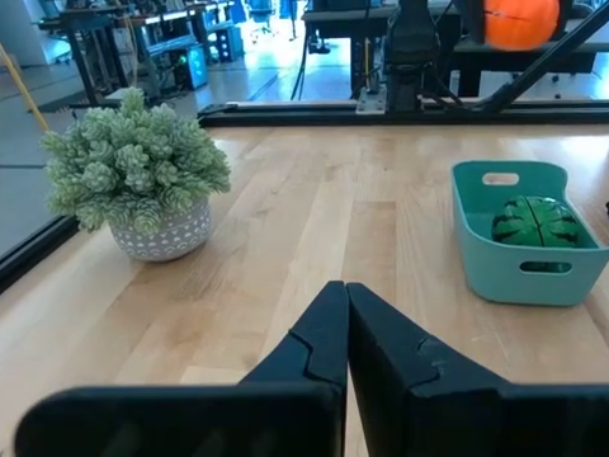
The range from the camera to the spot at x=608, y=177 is 48.8cm.
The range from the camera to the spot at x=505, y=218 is 33.0cm.
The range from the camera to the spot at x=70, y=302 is 35.8cm.
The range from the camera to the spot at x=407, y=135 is 66.4cm.
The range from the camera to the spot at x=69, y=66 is 543.7cm.
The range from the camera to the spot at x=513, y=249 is 28.0cm.
